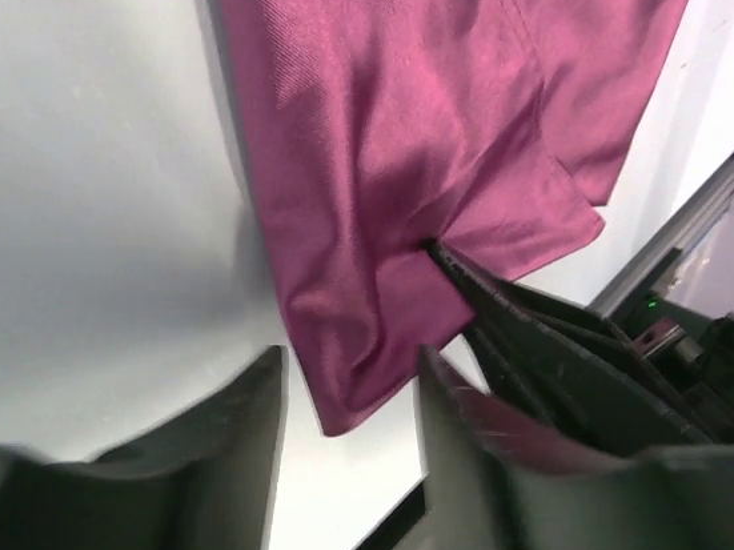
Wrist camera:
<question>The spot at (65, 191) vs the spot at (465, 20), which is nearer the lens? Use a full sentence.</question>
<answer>Between the spot at (65, 191) and the spot at (465, 20), the one more in the foreground is the spot at (65, 191).</answer>
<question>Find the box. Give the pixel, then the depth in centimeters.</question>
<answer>This photo doesn't show any box.</answer>
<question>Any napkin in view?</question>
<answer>Yes</answer>
